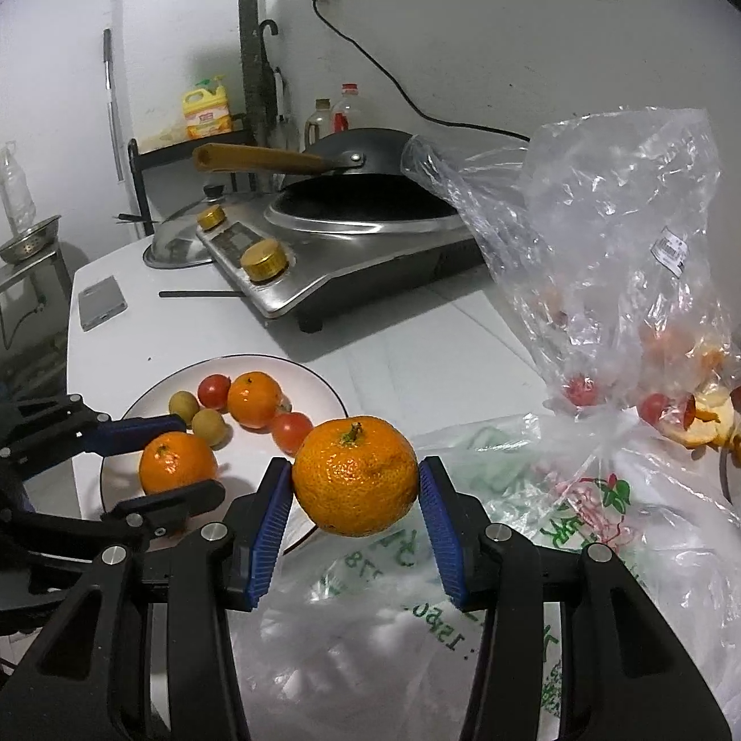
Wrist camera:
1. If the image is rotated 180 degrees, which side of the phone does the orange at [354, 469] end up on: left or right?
left
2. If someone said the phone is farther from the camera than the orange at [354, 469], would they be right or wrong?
right
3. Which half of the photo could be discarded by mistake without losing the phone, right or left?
right
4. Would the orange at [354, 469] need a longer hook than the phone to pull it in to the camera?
no
